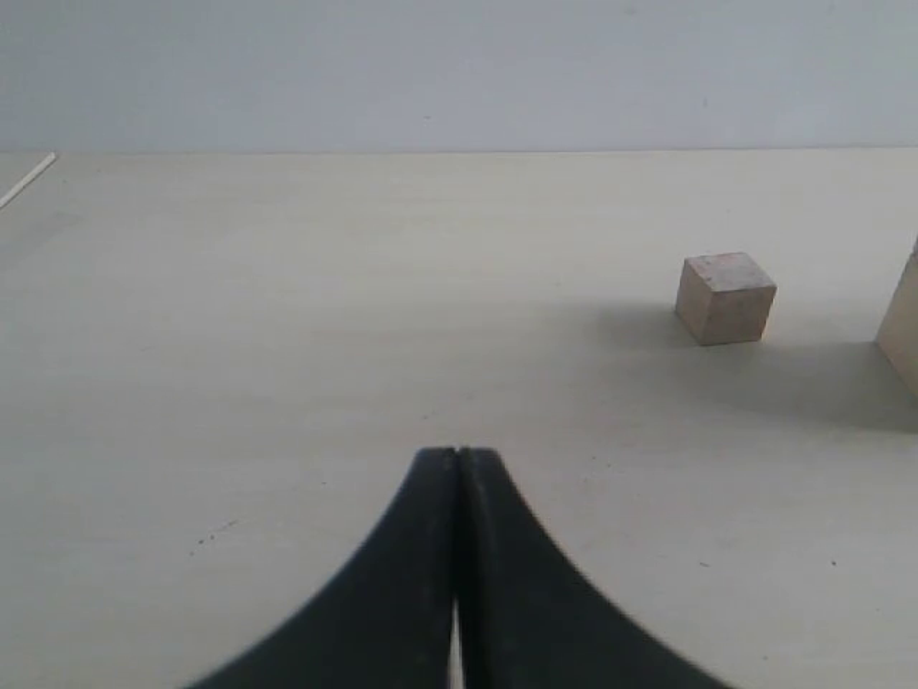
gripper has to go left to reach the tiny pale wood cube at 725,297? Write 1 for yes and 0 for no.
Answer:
0
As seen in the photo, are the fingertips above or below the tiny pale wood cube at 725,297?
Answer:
below
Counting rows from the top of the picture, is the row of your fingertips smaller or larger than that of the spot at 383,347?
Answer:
larger
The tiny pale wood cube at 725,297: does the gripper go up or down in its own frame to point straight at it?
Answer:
down
